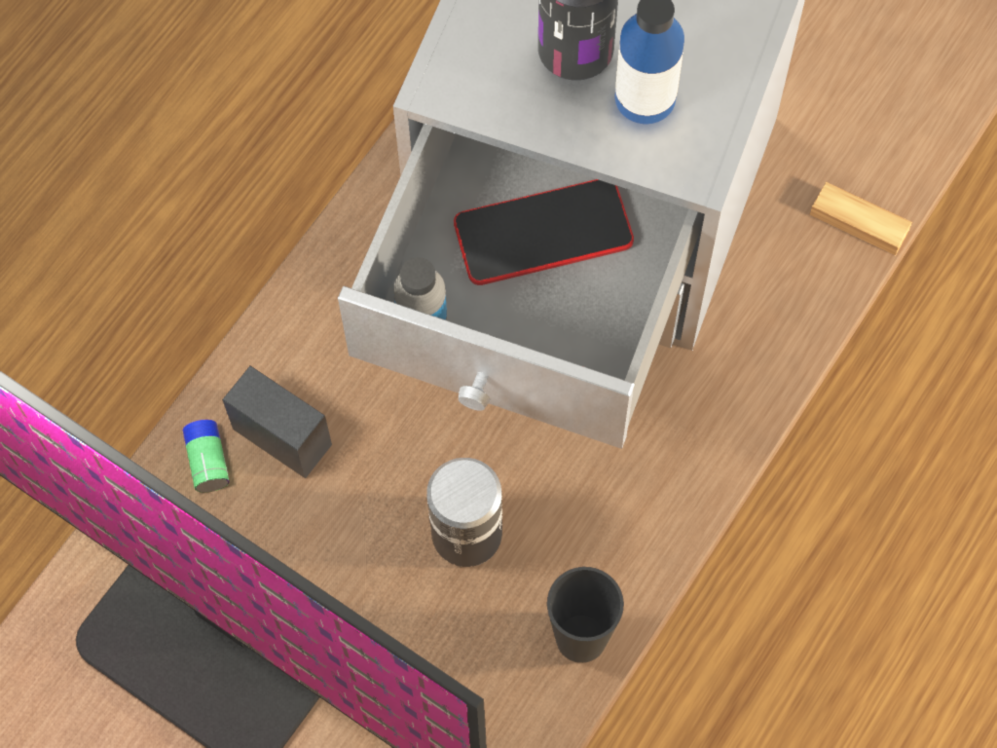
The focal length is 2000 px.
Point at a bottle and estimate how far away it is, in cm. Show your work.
Position in the image: (649, 62)
Opposite edges: (619, 58), (681, 64)
Size in the image = √((681 - 619)² + (64 - 58)²) = 62 px
Physical size ≈ 5.1 cm
Distance = focal length × physical size / size in the image = 2000 × 5.1 / 62 = 164.5 cm
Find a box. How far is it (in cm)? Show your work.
Position in the image: (277, 422)
Opposite edges: (230, 389), (324, 453)
Size in the image = √((324 - 230)² + (453 - 389)²) = 114 px
Physical size ≈ 11.0 cm
Distance = focal length × physical size / size in the image = 2000 × 11.0 / 114 = 193.0 cm
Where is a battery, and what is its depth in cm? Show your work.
Position in the image: (205, 456)
Opposite edges: (198, 421), (213, 489)
Size in the image = √((213 - 198)² + (489 - 421)²) = 70 px
Physical size ≈ 6.6 cm
Distance = focal length × physical size / size in the image = 2000 × 6.6 / 70 = 188.6 cm
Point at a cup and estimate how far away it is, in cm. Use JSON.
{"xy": [584, 612], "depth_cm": 182.8}
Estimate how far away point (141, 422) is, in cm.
275.0
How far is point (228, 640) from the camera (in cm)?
182.2
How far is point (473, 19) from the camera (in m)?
1.75
